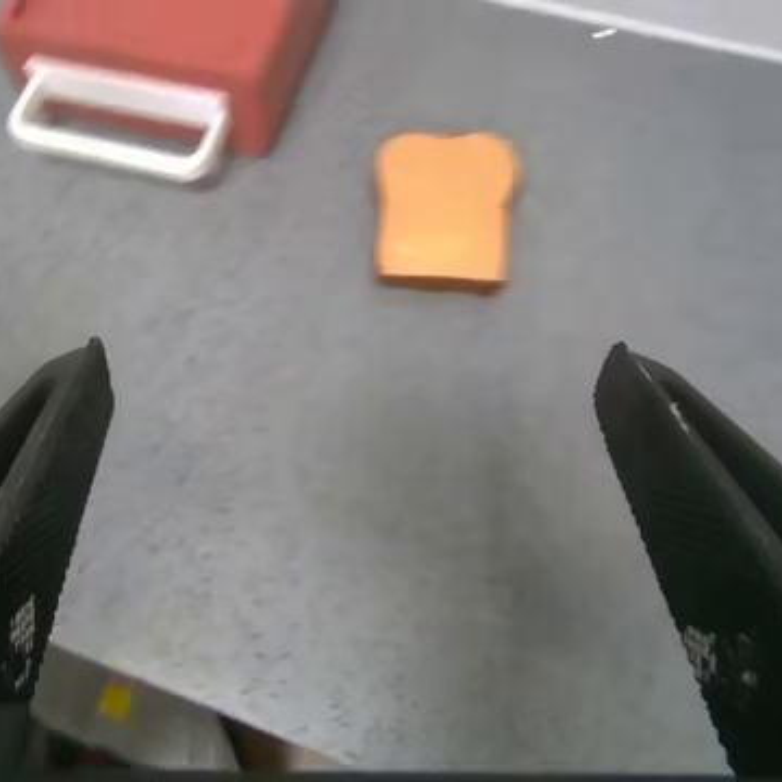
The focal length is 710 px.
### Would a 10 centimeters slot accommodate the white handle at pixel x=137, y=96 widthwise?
Yes

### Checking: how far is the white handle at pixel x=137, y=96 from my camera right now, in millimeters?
481 millimeters

